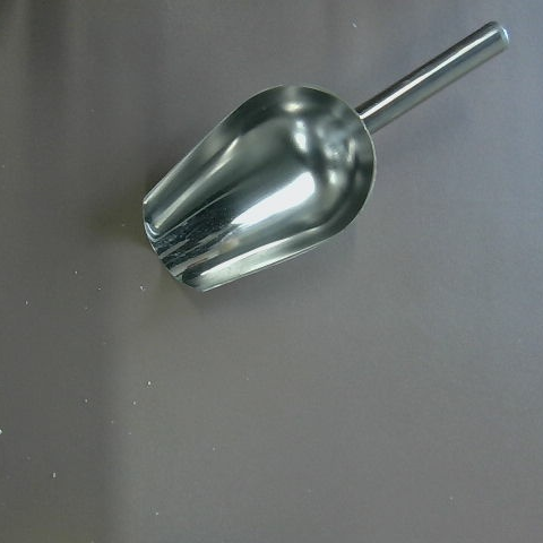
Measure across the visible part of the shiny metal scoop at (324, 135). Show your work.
True span: about 8.1 cm
Opposite edges: (283, 86), (369, 189)
Apparent span = sqrt((369 - 283)^2 + (189 - 86)^2) = 134 px
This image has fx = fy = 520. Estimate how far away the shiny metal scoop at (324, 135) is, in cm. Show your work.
Distance = focal length * true span / apparent span = 520 * 8.1 / 134 = 31.4 cm
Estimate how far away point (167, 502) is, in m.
0.348
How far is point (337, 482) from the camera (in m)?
0.352
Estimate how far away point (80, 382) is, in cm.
34.6
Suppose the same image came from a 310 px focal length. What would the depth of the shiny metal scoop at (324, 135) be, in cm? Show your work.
Distance = focal length * true span / apparent span = 310 * 8.1 / 134 = 18.7 cm
